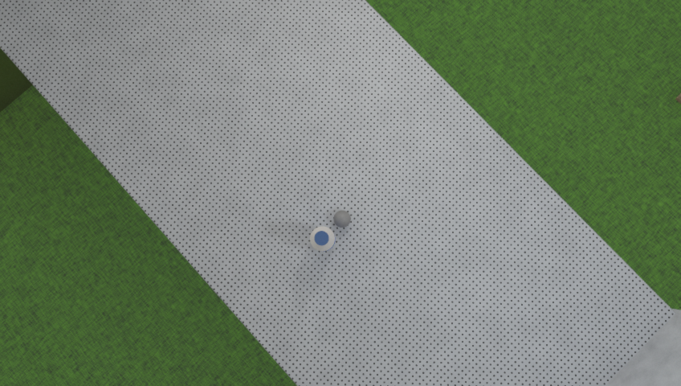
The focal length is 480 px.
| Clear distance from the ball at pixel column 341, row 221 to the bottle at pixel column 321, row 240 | 16mm |
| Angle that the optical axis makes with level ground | 83° |
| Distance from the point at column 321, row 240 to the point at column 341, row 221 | 110mm |
